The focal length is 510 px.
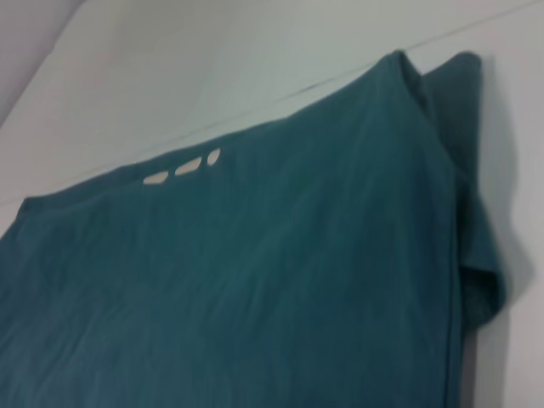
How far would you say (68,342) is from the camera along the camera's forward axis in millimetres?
397

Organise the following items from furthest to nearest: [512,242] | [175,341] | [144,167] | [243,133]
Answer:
[144,167] > [243,133] > [175,341] > [512,242]

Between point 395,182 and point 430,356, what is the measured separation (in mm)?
103

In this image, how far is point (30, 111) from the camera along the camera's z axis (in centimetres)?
88.5

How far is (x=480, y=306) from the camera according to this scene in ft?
0.758

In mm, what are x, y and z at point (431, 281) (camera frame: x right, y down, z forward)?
(74, 36, 249)

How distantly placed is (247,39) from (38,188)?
329 millimetres

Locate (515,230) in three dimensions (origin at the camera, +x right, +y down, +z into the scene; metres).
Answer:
(0.112, 0.012, 0.245)

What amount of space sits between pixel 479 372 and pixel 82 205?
43.0cm

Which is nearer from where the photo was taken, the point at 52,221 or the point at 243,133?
the point at 243,133

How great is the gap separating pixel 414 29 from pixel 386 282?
0.212 meters

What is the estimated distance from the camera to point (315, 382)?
0.835 feet

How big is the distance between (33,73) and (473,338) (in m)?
1.044

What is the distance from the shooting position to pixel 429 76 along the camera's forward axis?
0.330 meters

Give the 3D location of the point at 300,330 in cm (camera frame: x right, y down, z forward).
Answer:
(1.3, 6.7, 27.9)

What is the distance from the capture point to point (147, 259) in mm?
405

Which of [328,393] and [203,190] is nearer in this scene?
[328,393]

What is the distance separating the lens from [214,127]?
476mm

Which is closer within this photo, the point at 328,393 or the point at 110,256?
the point at 328,393

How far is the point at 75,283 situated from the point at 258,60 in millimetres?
264

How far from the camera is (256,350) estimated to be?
28.8 centimetres

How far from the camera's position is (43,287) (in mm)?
461

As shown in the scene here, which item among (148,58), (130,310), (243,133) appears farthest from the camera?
(148,58)
